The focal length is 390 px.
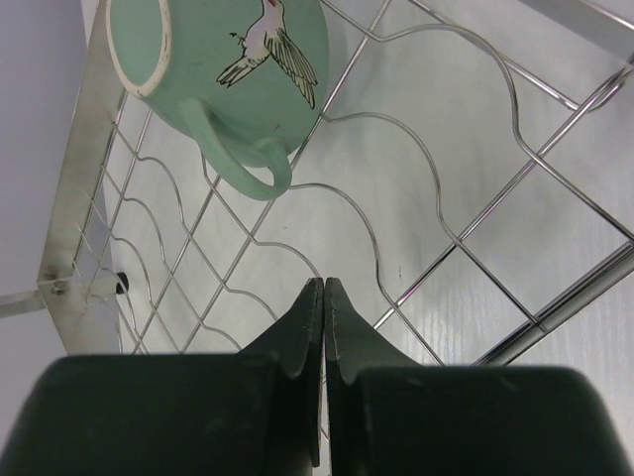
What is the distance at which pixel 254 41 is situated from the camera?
0.14 meters

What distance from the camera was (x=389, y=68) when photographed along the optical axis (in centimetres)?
20.0

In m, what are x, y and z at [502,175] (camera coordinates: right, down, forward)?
(0.080, -0.028, 0.171)

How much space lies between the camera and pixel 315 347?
0.08m

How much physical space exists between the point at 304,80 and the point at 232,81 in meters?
0.03

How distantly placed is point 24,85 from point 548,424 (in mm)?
539

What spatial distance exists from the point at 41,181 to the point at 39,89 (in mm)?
101

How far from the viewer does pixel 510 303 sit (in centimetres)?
17.5

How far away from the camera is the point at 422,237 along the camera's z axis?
198mm

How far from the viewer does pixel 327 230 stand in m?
0.24

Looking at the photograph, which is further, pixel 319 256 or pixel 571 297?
pixel 319 256

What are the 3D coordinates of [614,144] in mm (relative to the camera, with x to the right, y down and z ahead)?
(111, -36, 145)

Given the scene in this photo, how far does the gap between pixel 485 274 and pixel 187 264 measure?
24.7 centimetres

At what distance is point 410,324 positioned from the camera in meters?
0.21

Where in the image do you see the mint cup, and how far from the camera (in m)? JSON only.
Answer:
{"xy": [233, 59], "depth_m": 0.138}

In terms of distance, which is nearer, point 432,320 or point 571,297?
point 571,297

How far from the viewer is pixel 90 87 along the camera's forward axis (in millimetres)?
271
